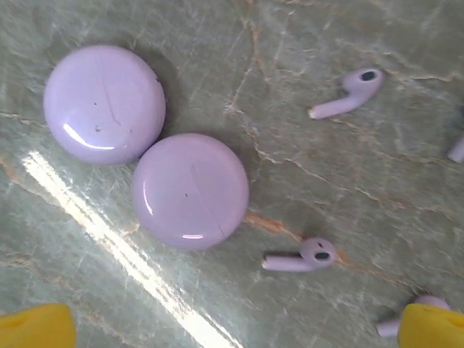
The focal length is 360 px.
In the end effector's frame, where vertically is the pale pink earbud at (x=361, y=83) compared with the gripper's line of pointing? No need to be exact. Answer in a sentence.
The gripper's vertical error to the pale pink earbud at (x=361, y=83), expressed in its own frame, is 0.05 m up.
is the pale pink earbud at (x=361, y=83) left of the jaws
Answer yes or no.
no
Robot, how far are your fingertips from the round lilac case at (x=189, y=181)? No need to be exact. Answer in a sentence.
The distance from the fingertips to the round lilac case at (x=189, y=181) is 0.07 m.
